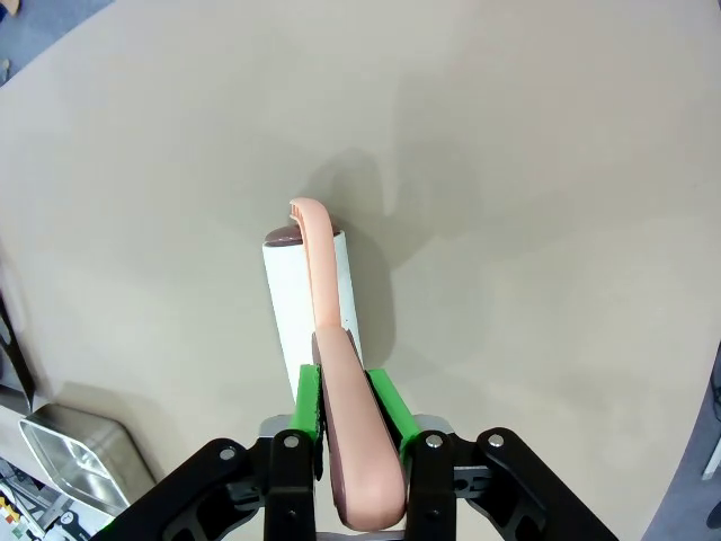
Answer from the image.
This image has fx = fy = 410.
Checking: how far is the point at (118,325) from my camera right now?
Roughly 11.7 in.
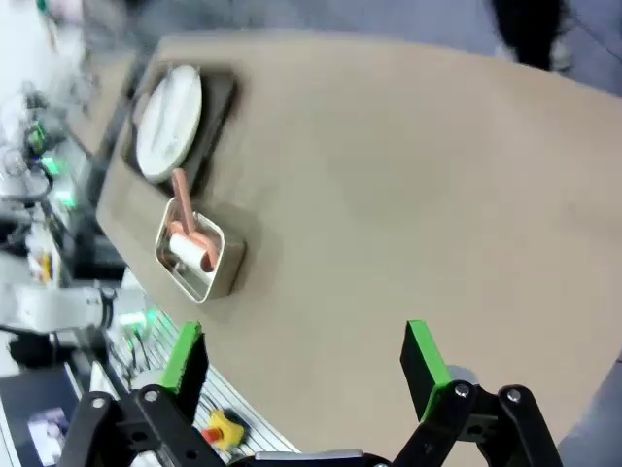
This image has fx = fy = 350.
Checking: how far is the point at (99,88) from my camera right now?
Roughly 70.2 in.
